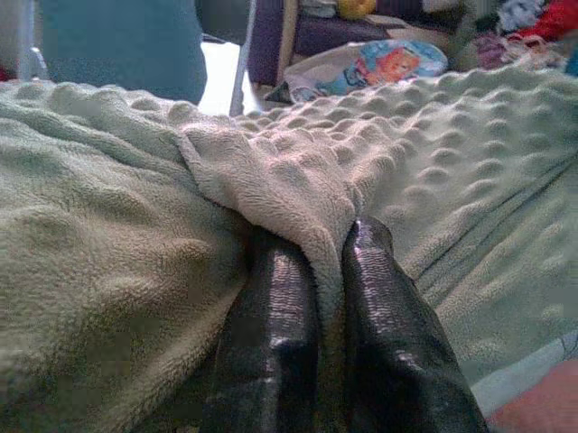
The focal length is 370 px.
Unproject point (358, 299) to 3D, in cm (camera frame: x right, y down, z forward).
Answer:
(1.2, 1.5, 6.5)

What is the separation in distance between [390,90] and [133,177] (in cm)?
14.0

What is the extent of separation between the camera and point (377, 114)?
0.174m

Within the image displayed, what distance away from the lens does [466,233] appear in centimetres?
11.3

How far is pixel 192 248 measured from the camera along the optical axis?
8.3 centimetres

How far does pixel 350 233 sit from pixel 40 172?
0.231ft

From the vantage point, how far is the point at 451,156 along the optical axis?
0.138 metres

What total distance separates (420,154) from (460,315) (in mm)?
68

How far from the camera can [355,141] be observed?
13.6cm

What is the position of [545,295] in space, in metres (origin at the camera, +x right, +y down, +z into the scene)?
(0.072, 0.022, 0.103)

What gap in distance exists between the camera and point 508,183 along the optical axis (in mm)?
126

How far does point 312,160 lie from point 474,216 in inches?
2.15

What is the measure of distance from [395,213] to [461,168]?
0.040 m

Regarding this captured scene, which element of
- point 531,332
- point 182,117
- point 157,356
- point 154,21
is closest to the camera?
point 157,356

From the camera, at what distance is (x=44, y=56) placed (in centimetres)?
60.4

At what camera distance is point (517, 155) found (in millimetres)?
140

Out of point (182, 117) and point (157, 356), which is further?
point (182, 117)

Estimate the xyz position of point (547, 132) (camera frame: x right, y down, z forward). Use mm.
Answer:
(105, -35, 150)

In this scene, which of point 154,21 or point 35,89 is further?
point 154,21

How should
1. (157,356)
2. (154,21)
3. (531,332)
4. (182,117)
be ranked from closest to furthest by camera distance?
(157,356) < (531,332) < (182,117) < (154,21)

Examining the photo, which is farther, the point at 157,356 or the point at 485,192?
the point at 485,192

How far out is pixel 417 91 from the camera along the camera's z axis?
0.183 m

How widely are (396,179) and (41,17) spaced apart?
27.11 inches
